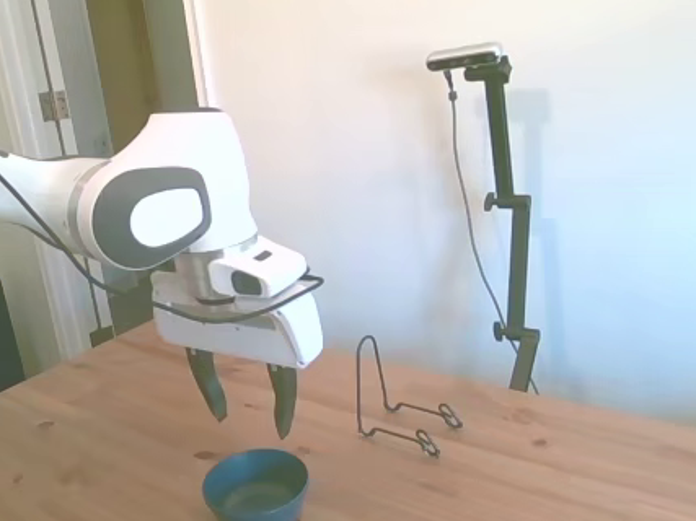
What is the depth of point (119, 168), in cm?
53.0
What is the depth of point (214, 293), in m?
0.60
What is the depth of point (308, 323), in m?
0.60
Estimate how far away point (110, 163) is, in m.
0.55
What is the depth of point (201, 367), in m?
0.70
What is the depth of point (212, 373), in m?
0.70
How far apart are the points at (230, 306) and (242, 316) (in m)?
0.02
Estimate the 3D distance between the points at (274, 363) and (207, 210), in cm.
17.2
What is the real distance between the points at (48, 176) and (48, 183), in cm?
0.7
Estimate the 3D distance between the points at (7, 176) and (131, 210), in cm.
13.7
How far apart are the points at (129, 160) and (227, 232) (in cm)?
11.3
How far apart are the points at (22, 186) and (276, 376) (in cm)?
30.1
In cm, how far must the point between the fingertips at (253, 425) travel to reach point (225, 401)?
4.5
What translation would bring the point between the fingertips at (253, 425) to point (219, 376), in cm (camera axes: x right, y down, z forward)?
-3.8, -5.0, 1.3
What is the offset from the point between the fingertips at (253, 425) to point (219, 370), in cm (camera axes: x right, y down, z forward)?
-3.8, -5.8, 1.3
